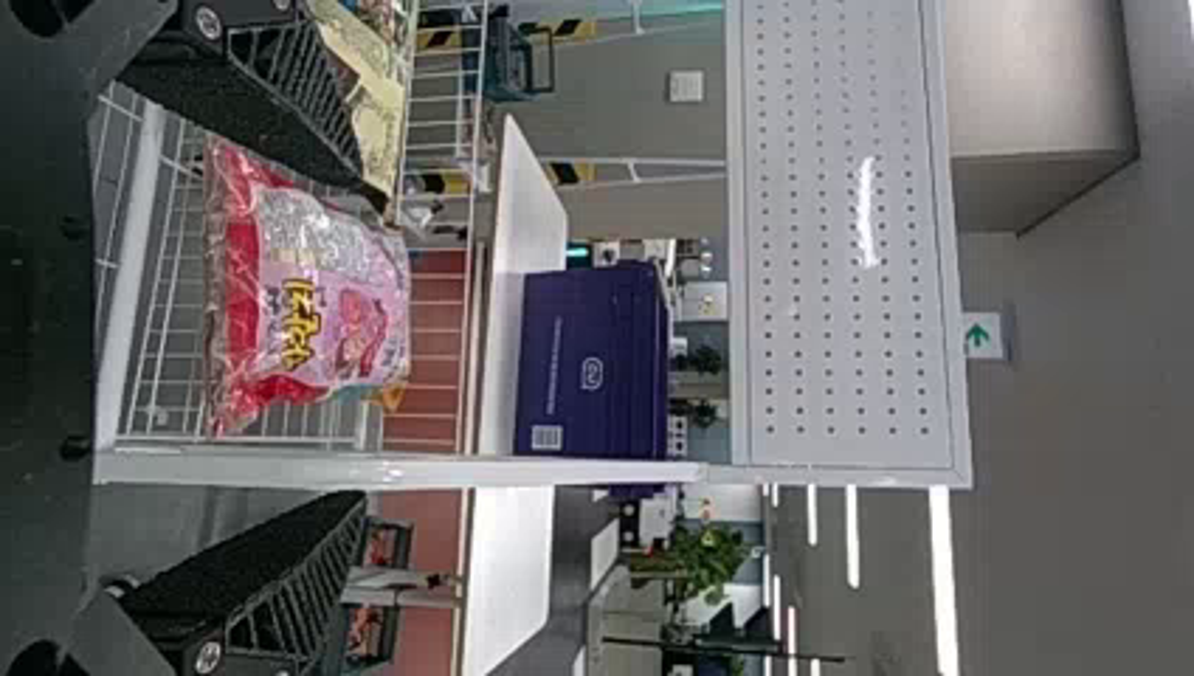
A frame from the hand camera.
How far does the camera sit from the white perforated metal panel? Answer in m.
The depth is 0.518 metres.

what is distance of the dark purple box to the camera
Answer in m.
Maybe 1.395 metres.

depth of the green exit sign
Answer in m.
2.929 metres from the camera.

